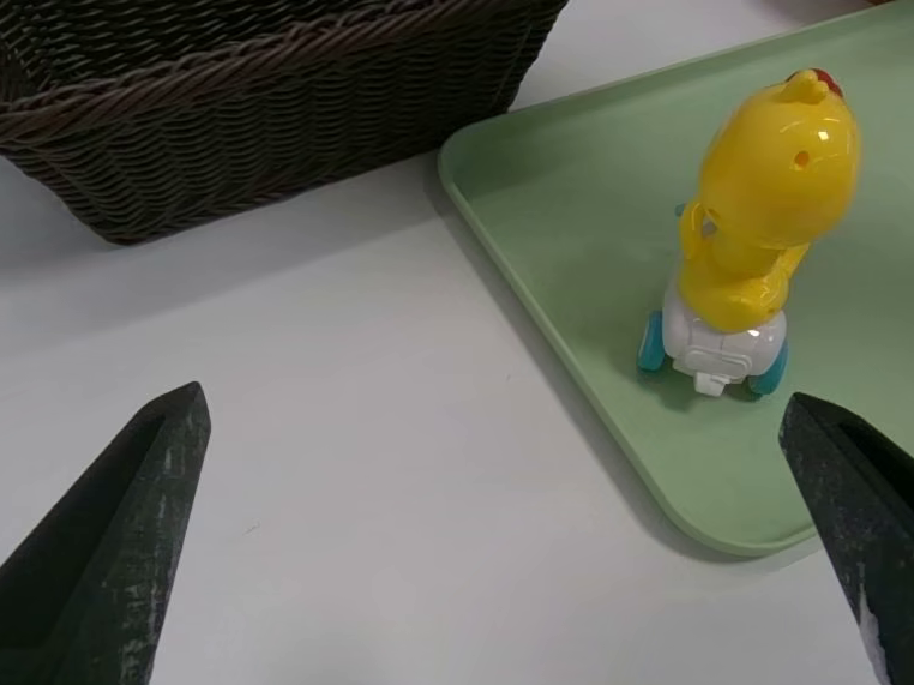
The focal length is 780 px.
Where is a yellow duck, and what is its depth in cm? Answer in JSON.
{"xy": [783, 157], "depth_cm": 24.1}
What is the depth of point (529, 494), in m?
0.30
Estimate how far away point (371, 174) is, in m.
0.41
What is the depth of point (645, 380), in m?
0.33
